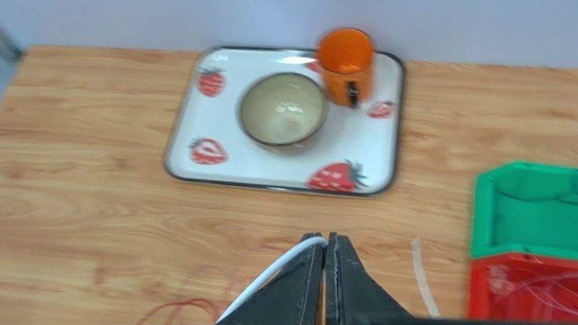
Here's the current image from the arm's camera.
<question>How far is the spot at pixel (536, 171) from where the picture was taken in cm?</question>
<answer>Approximately 56.3 centimetres.</answer>
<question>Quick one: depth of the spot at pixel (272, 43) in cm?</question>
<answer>Approximately 81.9 centimetres.</answer>
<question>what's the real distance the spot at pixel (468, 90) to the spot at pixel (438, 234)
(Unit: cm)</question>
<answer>Approximately 24.9 centimetres.</answer>
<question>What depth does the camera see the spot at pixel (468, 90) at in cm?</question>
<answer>Approximately 72.9 centimetres.</answer>
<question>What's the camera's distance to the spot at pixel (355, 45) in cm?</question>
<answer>Approximately 71.7 centimetres.</answer>
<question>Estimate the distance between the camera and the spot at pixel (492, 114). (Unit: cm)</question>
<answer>Approximately 70.1 centimetres.</answer>
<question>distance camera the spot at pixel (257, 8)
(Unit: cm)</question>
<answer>Approximately 75.6 centimetres.</answer>
